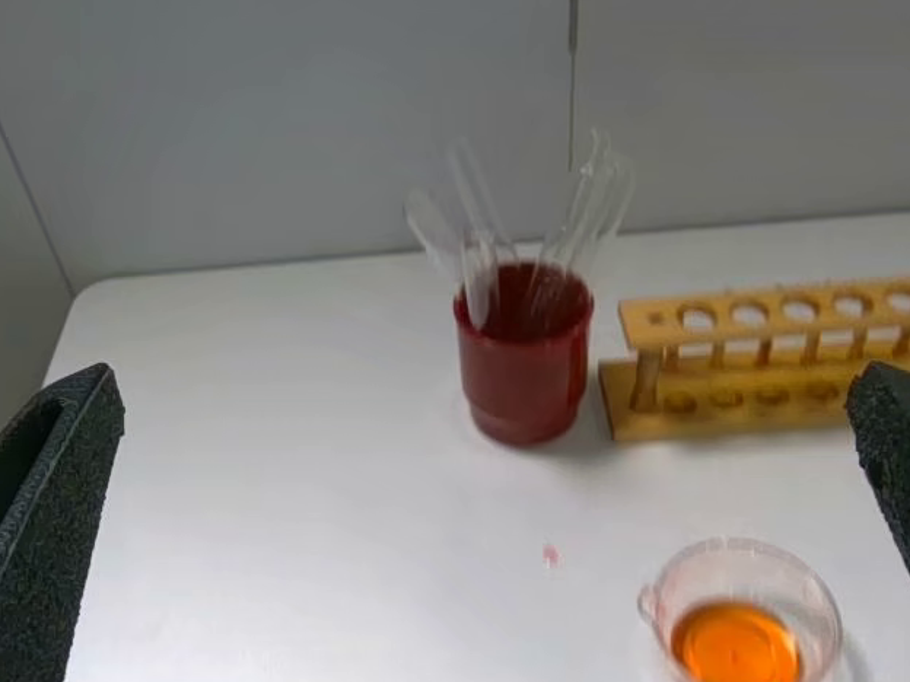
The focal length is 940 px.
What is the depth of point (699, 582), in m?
0.508
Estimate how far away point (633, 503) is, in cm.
55.0
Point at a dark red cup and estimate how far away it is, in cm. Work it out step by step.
Location: (525, 353)
Endpoints: (523, 264), (523, 445)
Apparent size = 445 - 264 = 181 px
Real size ≈ 11.1 cm
Depth = focal length × real size / apparent size = 940 × 11.1 / 181 = 57.6 cm
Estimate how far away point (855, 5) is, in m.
0.611
